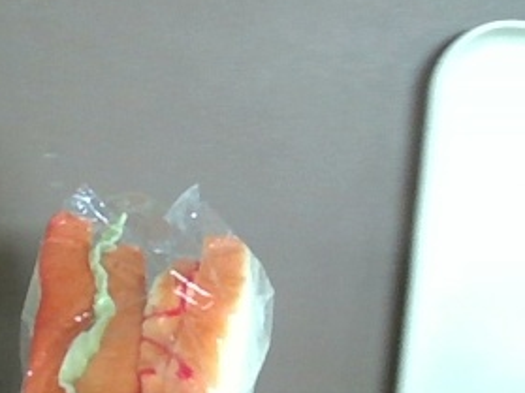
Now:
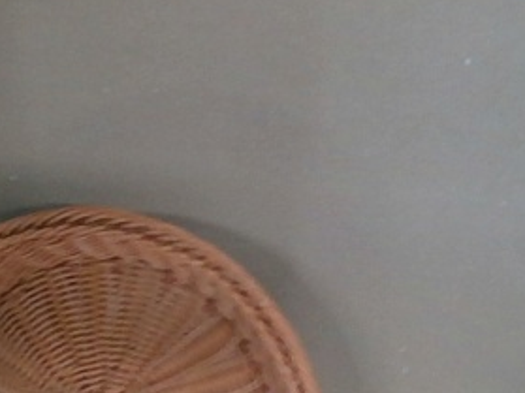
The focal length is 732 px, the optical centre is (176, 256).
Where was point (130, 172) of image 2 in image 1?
out of view
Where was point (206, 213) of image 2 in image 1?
out of view
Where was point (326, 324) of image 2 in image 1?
out of view
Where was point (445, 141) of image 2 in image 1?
out of view
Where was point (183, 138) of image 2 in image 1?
out of view
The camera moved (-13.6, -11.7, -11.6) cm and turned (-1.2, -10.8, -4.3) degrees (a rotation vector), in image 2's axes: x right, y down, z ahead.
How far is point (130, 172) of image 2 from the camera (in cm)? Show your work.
In image 1: out of view, so can't triangulate
Depth ≈ 48.6 cm
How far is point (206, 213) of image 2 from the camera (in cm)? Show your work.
In image 1: out of view, so can't triangulate
Depth ≈ 48.1 cm
